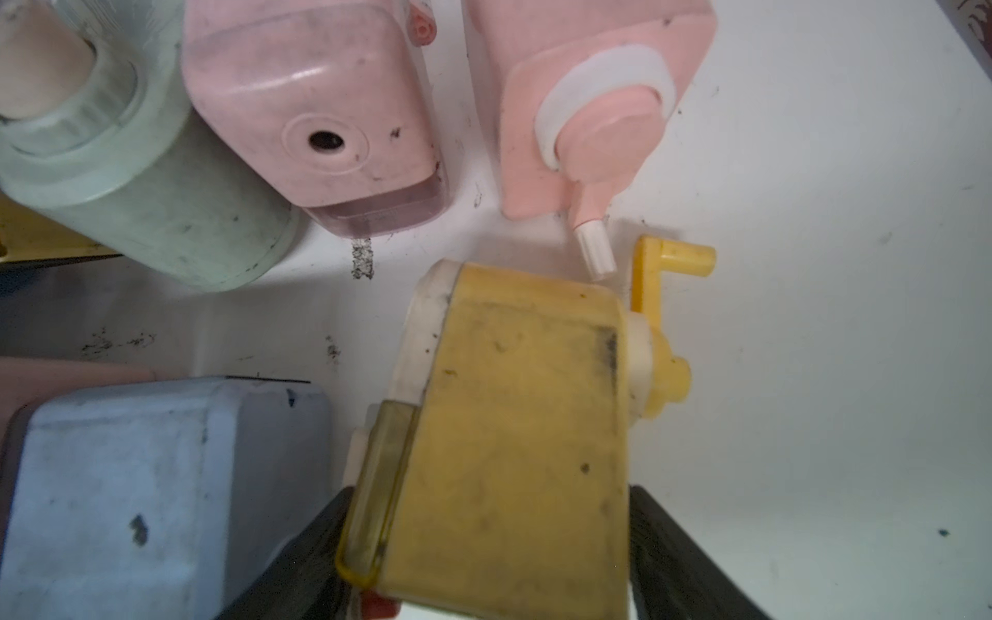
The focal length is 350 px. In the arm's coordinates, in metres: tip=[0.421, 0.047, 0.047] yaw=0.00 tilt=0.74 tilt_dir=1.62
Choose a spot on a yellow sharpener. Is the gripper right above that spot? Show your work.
Yellow sharpener: pixel (510, 419)
Spot straight below the gripper: (495, 504)
Offset right in the picture ~ 0.004 m
Offset up in the picture ~ 0.022 m
Picture right, in the arm's axes = (cos(yaw), sin(yaw)) = (cos(0.00), sin(0.00)) = (1.000, 0.000)
Picture up, in the arm's axes = (-sin(yaw), cos(yaw)) = (0.000, 1.000)
Move = offset right * picture right + offset up * picture up = 0.004 * (1.000, 0.000) + 0.022 * (0.000, 1.000) = (0.004, 0.022) m
Target = tip + move = (0.421, 0.047) + (0.004, 0.022) = (0.425, 0.069) m
Distance to move = sqrt(0.004**2 + 0.022**2) = 0.022 m
Lined up (within 0.02 m)? 0.022 >= 0.02, so no
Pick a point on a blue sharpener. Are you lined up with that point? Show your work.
Blue sharpener: pixel (133, 482)
Spot straight below the gripper: (495, 504)
Offset right in the picture ~ -0.085 m
Offset up in the picture ~ 0.008 m
Picture right, in the arm's axes = (cos(yaw), sin(yaw)) = (cos(0.00), sin(0.00)) = (1.000, 0.000)
Picture up, in the arm's axes = (-sin(yaw), cos(yaw)) = (0.000, 1.000)
Move = offset right * picture right + offset up * picture up = -0.085 * (1.000, 0.000) + 0.008 * (0.000, 1.000) = (-0.085, 0.008) m
Target = tip + move = (0.421, 0.047) + (-0.085, 0.008) = (0.336, 0.055) m
Distance to move = sqrt((-0.085)**2 + 0.008**2) = 0.085 m
Lined up (within 0.02 m)? 0.085 >= 0.02, so no
